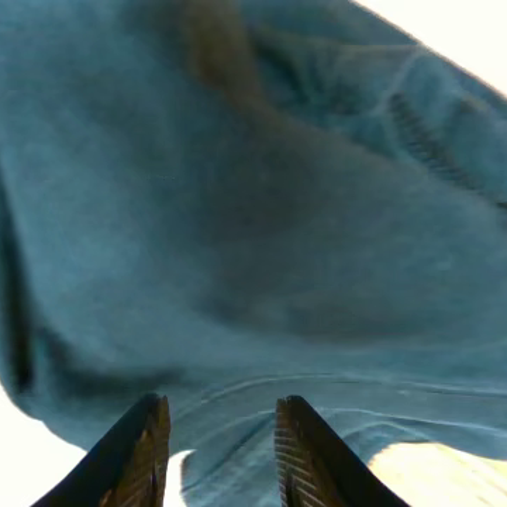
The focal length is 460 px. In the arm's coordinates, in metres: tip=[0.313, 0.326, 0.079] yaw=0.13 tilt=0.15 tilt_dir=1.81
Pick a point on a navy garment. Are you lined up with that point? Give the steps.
Navy garment: at (231, 211)
Where the gripper would land: (224, 287)
Gap right in the picture ≈ 0.003 m
Gap up in the picture ≈ 0.028 m
Picture right, in the arm's axes = (cos(yaw), sin(yaw)) = (cos(0.13), sin(0.13)) = (0.992, 0.130)
Picture up, in the arm's axes = (-sin(yaw), cos(yaw)) = (-0.130, 0.992)
Move = gap right × picture right + gap up × picture up = 0.003 × (0.992, 0.130) + 0.028 × (-0.130, 0.992) = (-0.001, 0.028) m
Goal = tip + move = (0.313, 0.326) + (-0.001, 0.028) = (0.312, 0.354) m
Length of the move = √((-0.001)² + 0.028²) = 0.028 m
Lined up (within 0.02 m)? 0.028 ≥ 0.02, so no
